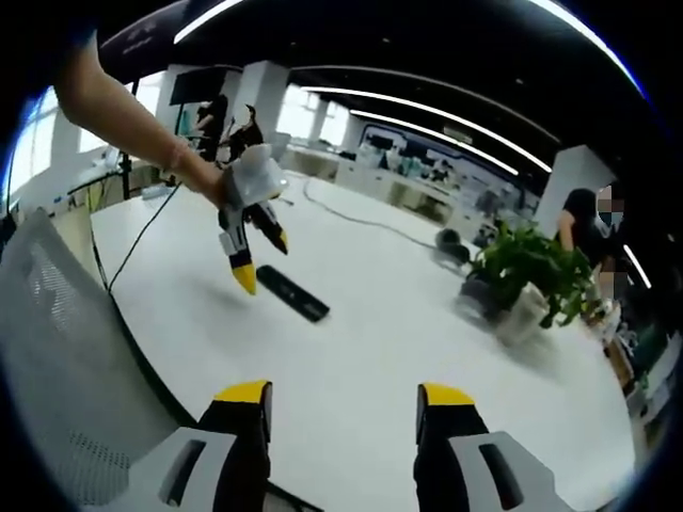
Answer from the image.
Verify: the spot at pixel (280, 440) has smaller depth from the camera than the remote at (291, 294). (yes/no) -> Yes.
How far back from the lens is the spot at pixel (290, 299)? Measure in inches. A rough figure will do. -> 14 in.
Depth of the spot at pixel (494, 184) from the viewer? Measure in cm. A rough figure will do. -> 409 cm.
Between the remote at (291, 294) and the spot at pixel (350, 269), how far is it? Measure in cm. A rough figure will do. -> 17 cm.
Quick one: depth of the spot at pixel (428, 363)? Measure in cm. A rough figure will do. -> 31 cm.
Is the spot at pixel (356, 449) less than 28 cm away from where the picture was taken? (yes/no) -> Yes.
